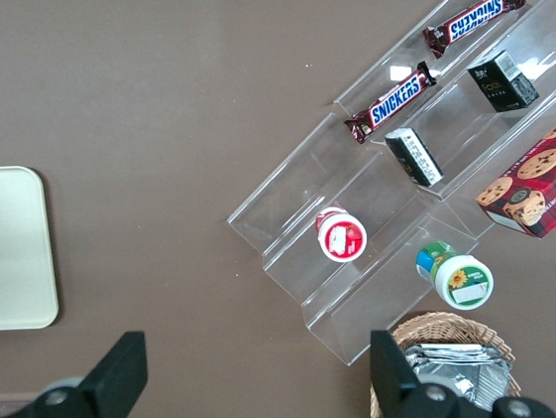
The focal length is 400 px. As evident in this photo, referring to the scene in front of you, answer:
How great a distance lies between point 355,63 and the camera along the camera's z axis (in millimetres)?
568

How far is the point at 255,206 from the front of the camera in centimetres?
59.8

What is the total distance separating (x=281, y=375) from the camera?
2.124 ft

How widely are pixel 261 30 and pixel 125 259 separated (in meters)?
0.40

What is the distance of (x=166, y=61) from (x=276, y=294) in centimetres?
38.6

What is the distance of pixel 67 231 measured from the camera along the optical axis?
1.983 ft

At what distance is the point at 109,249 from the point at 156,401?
0.26m

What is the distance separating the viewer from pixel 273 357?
0.64 m

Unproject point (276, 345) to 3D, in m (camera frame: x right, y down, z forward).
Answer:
(-0.003, 0.218, 0.638)

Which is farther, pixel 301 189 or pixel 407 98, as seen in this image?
pixel 301 189

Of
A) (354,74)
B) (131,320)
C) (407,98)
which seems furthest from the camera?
(131,320)

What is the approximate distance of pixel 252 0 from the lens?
0.55 metres

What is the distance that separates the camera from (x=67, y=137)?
1.908 ft

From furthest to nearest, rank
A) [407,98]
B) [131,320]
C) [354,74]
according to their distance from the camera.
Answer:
[131,320] → [354,74] → [407,98]

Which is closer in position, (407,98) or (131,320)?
(407,98)

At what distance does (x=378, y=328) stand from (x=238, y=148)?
327 millimetres

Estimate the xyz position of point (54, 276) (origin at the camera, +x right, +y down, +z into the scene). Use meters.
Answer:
(-0.340, 0.102, 0.612)

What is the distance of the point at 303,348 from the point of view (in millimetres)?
641

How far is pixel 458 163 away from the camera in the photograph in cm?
57.4

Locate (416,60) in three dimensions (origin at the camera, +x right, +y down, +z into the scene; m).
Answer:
(0.200, -0.214, 0.559)

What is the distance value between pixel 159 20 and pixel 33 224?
1.156 ft

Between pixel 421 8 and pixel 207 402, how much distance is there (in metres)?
0.69
